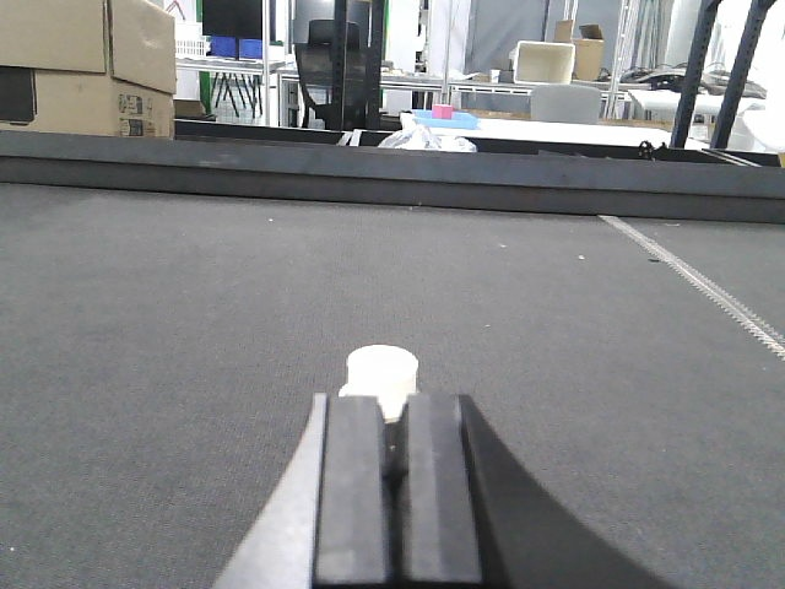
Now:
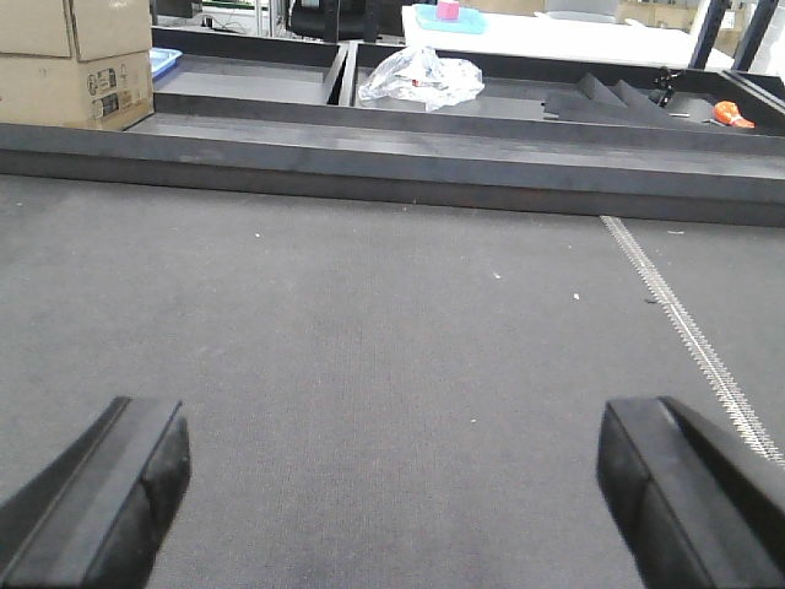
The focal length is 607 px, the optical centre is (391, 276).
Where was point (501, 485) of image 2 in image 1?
[518, 363]
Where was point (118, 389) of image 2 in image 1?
[135, 303]
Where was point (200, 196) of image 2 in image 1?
[216, 199]
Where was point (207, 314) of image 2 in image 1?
[223, 263]
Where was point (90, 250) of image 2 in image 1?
[111, 225]
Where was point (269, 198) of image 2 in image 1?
[281, 200]
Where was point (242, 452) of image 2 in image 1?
[257, 340]
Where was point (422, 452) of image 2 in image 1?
[437, 343]
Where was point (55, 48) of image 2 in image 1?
[92, 64]
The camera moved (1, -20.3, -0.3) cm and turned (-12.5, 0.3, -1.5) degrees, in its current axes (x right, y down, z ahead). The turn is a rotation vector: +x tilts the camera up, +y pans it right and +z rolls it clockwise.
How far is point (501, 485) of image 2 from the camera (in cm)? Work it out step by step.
Match in image 1: (518, 363)
Lens distortion: small
Without the rotation = (518, 363) rotated by (12.5, -0.3, 1.5) degrees = (513, 233)
Parallax in y = 233 - 485 = -252 px
Pixels from centre = 233 - 276 = -43 px
Depth = (focal length * move down - pixels from centre * move ahead) / parallax = (607 * (-20.3) - (-43) * (-0.3)) / (-252) = (-12322.1 - 12.9) / (-252) = -12335 / (-252) = 48.9 cm
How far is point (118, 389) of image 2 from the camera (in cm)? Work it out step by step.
Match in image 1: (135, 303)
Lens distortion: small
Without the rotation = (135, 303) rotated by (12.5, -0.3, 1.5) degrees = (128, 162)
Parallax in y = 162 - 389 = -227 px
Pixels from centre = 162 - 276 = -114 px
Depth = (focal length * move down - pixels from centre * move ahead) / parallax = (607 * (-20.3) - (-114) * (-0.3)) / (-227) = (-12322.1 - 34.2) / (-227) = -12356.3 / (-227) = 54.4 cm
